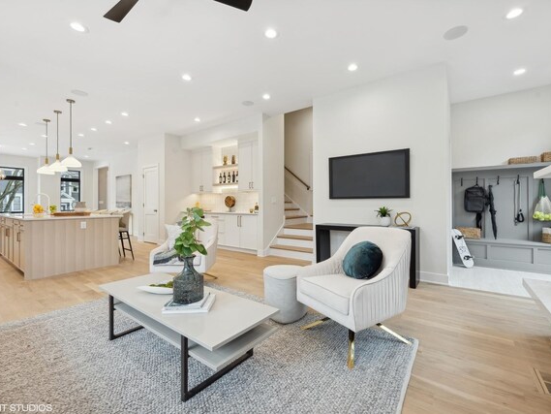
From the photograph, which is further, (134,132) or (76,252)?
(134,132)

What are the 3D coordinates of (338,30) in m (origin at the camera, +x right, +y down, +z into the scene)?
(0.68, -1.89, 2.79)

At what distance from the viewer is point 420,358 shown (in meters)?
1.86

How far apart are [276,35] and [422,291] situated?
3492 millimetres

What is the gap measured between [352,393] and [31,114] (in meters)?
7.40

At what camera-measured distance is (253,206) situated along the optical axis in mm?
6548

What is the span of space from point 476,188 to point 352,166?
2311mm

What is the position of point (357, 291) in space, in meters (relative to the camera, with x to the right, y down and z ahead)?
(0.56, 0.57, 1.75)

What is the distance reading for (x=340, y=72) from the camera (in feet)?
12.1

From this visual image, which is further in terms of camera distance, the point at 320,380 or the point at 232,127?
the point at 232,127

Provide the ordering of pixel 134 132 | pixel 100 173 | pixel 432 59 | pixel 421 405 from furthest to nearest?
pixel 100 173
pixel 134 132
pixel 432 59
pixel 421 405

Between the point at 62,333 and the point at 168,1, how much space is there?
3.07 metres

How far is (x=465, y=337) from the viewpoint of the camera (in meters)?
2.12

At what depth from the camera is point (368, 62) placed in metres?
3.43

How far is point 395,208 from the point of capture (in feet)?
12.5

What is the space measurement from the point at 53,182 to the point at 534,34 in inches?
518

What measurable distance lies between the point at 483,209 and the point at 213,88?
16.4 feet

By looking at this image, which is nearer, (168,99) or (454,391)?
(454,391)

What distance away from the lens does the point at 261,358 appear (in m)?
1.88

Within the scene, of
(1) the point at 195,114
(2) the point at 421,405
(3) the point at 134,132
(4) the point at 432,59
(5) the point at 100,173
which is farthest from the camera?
(5) the point at 100,173

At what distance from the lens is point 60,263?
13.8ft

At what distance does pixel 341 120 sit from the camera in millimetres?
4318

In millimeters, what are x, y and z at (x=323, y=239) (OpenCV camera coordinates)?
(808, 545, 4305)
